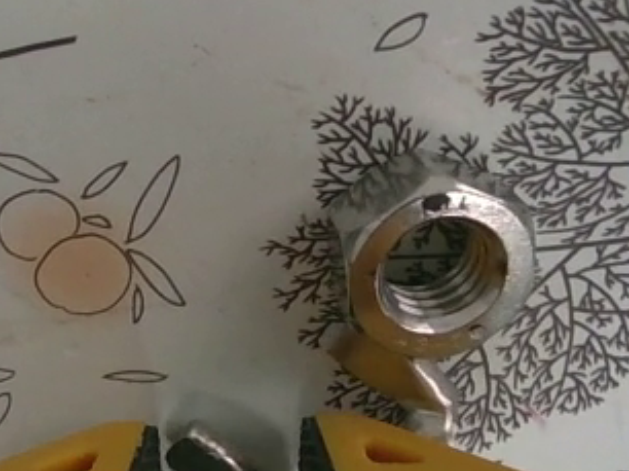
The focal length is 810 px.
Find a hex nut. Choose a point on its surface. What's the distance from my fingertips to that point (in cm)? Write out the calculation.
Where the fingertips would meet: pixel (231, 458), depth ≈ 9.3 cm
Hex nut: pixel (436, 319), depth ≈ 8.3 cm
Forward = object depth - fingertip depth = 8.3 - 9.3 = -1.0 cm
Right of the fingertips ≈ 2.1 cm
Down from the fingertips ≈ -1.8 cm
Total distance = sqrt(forward^2 + right^2 + down^2) = sqrt((-1.0)^2 + 2.1^2 + (-1.8)^2) = 2.9 cm
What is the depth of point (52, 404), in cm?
9.2
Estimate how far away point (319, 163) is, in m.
0.084
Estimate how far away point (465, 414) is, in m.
0.097
